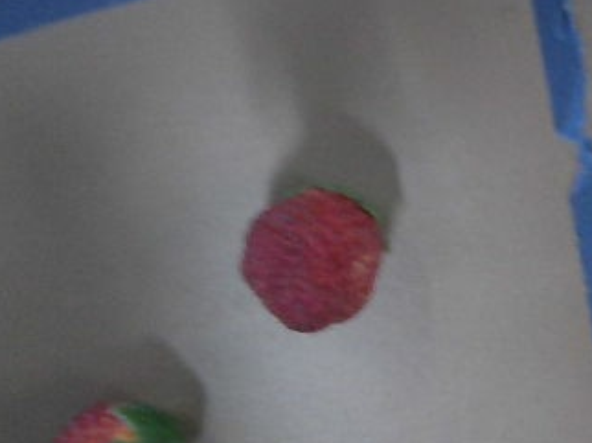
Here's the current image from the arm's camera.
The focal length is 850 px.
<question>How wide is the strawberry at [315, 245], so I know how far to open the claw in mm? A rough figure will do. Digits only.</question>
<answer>30</answer>
